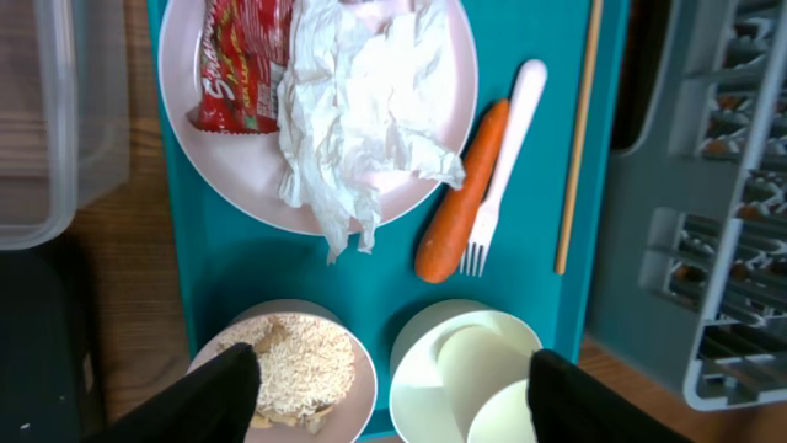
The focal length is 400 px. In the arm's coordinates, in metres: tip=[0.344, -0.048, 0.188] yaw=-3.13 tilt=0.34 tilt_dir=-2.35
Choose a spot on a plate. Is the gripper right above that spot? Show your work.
Plate: at (241, 166)
Spot straight below the gripper: (333, 225)
Error right in the image ≈ -0.054 m
Error up in the image ≈ 0.032 m
Image right, in the arm's axes = (cos(yaw), sin(yaw)) = (cos(-3.13), sin(-3.13)) = (-1.000, -0.012)
Image up, in the arm's axes = (-sin(yaw), cos(yaw)) = (0.012, -1.000)
Move = error right × image right + error up × image up = -0.054 × (-1.000, -0.012) + 0.032 × (0.012, -1.000) = (0.054, -0.031) m
New position = tip + move = (0.344, -0.048) + (0.054, -0.031) = (0.398, -0.079) m
Length of the move = √(0.054² + (-0.031)²) = 0.062 m
Lined up (within 0.02 m)? 0.062 ≥ 0.02, so no
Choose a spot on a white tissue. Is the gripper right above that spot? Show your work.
White tissue: at (362, 86)
Spot straight below the gripper: (333, 225)
Error right in the image ≈ 0.021 m
Error up in the image ≈ 0.081 m
Image right, in the arm's axes = (cos(yaw), sin(yaw)) = (cos(-3.13), sin(-3.13)) = (-1.000, -0.012)
Image up, in the arm's axes = (-sin(yaw), cos(yaw)) = (0.012, -1.000)
Move = error right × image right + error up × image up = 0.021 × (-1.000, -0.012) + 0.081 × (0.012, -1.000) = (-0.020, -0.081) m
New position = tip + move = (0.344, -0.048) + (-0.020, -0.081) = (0.324, -0.129) m
Length of the move = √((-0.020)² + (-0.081)²) = 0.083 m
Lined up (within 0.02 m)? 0.083 ≥ 0.02, so no
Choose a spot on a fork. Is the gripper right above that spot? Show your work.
Fork: at (531, 79)
Spot straight below the gripper: (333, 225)
Error right in the image ≈ 0.140 m
Error up in the image ≈ 0.090 m
Image right, in the arm's axes = (cos(yaw), sin(yaw)) = (cos(-3.13), sin(-3.13)) = (-1.000, -0.012)
Image up, in the arm's axes = (-sin(yaw), cos(yaw)) = (0.012, -1.000)
Move = error right × image right + error up × image up = 0.140 × (-1.000, -0.012) + 0.090 × (0.012, -1.000) = (-0.139, -0.092) m
New position = tip + move = (0.344, -0.048) + (-0.139, -0.092) = (0.205, -0.140) m
Length of the move = √((-0.139)² + (-0.092)²) = 0.167 m
Lined up (within 0.02 m)? 0.167 ≥ 0.02, so no
